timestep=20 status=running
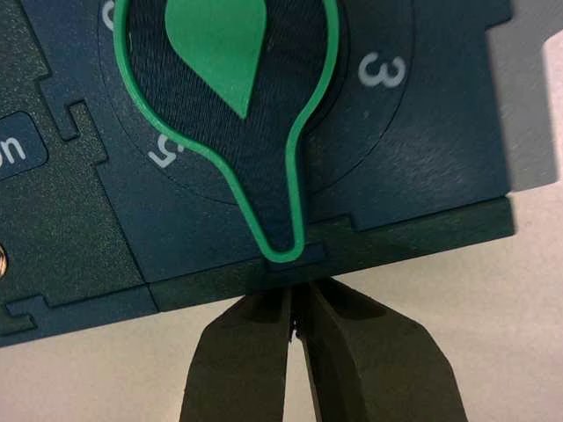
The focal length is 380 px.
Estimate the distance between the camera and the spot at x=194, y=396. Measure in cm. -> ~6.9 cm.
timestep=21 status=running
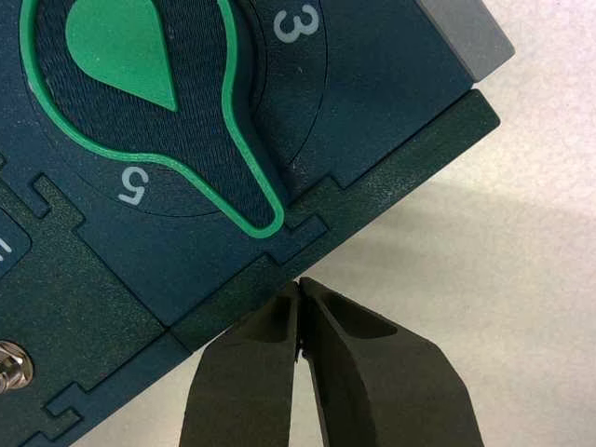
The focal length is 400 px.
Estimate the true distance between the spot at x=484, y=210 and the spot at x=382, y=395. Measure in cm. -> ~13.1 cm.
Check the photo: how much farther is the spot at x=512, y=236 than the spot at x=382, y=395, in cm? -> ~10.9 cm.
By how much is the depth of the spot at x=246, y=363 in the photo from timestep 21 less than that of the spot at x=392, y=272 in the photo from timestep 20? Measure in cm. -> 10.4 cm.
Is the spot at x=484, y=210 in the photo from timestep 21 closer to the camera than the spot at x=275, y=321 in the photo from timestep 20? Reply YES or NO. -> NO.
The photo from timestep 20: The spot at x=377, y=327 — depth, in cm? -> ~8.4 cm.
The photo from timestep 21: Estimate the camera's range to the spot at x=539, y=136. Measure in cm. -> ~16.9 cm.
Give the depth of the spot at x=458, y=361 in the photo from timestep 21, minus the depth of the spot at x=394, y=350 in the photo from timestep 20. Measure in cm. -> 12.0 cm.
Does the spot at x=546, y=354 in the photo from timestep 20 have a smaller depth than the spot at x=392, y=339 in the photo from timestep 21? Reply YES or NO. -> NO.
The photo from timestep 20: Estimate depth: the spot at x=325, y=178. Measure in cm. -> ~9.4 cm.
